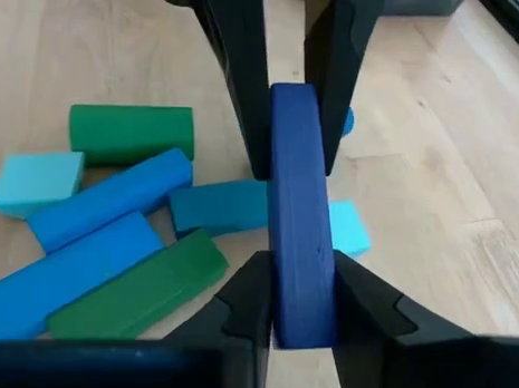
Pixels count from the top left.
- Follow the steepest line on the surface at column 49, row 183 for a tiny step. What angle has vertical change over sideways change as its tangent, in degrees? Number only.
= 5
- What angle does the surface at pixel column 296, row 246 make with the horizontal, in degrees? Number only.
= 13
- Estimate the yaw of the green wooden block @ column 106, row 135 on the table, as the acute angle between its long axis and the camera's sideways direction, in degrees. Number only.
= 9
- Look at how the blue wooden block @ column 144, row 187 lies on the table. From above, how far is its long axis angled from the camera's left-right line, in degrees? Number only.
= 39
